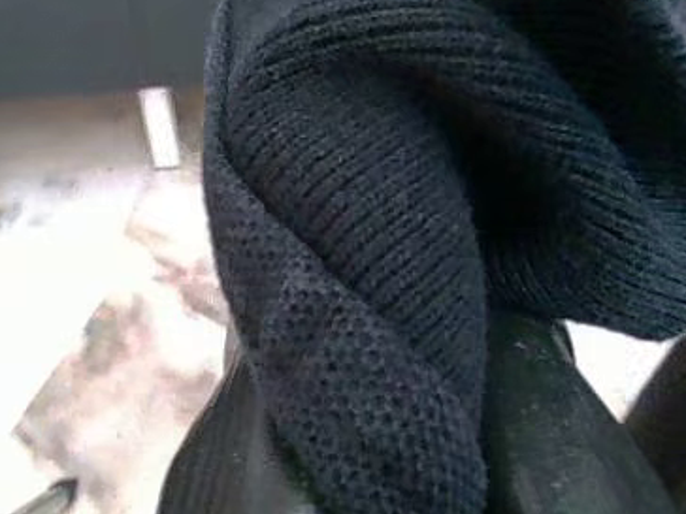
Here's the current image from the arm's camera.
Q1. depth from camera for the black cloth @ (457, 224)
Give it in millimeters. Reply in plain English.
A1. I'd say 63 mm.

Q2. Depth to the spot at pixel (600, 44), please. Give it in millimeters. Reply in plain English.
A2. Approximately 64 mm.

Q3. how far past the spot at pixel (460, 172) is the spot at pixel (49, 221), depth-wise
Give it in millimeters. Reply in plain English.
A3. About 1037 mm further away.

